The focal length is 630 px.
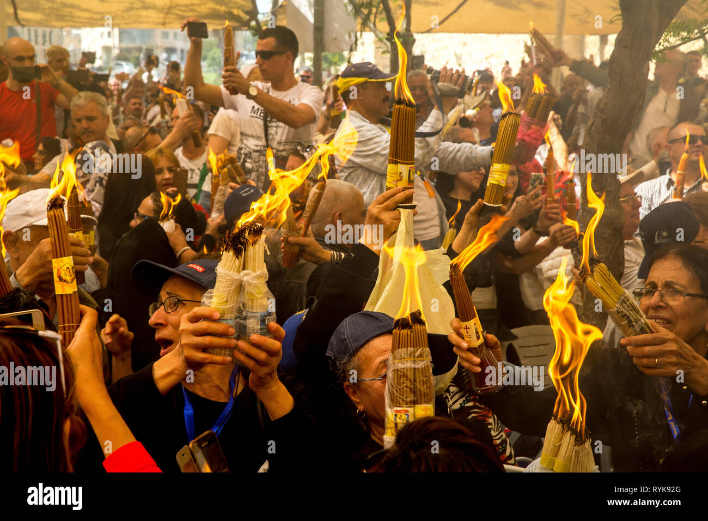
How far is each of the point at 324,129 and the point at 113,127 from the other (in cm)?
253

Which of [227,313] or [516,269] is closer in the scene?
[227,313]

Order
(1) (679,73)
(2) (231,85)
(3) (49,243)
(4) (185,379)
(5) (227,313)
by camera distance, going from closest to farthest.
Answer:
1. (5) (227,313)
2. (4) (185,379)
3. (3) (49,243)
4. (2) (231,85)
5. (1) (679,73)

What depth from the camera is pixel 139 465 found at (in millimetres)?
1886

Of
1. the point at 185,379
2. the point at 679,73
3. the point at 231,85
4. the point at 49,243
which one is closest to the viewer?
the point at 185,379

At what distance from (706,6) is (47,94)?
5529 mm

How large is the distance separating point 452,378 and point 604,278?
82 centimetres

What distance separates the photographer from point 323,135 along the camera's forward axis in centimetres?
520

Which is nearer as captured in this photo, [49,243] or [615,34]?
[49,243]

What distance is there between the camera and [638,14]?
13.3 ft

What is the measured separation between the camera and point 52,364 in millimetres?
1605

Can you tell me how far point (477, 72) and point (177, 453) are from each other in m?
4.60

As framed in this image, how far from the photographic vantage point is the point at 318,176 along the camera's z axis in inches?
159

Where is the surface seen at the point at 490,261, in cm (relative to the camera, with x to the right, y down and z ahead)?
(100, 1, 458)

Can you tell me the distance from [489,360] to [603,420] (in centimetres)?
94

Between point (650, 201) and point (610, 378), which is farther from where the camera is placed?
point (650, 201)

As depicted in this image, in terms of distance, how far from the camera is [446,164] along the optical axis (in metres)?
4.63

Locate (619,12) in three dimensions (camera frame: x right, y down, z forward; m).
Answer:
(1.91, -1.78, 4.49)

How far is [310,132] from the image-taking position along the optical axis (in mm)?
5168

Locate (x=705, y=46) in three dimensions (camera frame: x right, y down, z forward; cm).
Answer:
(294, -179, 523)

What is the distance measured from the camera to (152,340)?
3354 mm

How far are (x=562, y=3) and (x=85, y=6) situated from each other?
4.30 metres

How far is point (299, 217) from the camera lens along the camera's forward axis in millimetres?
4191
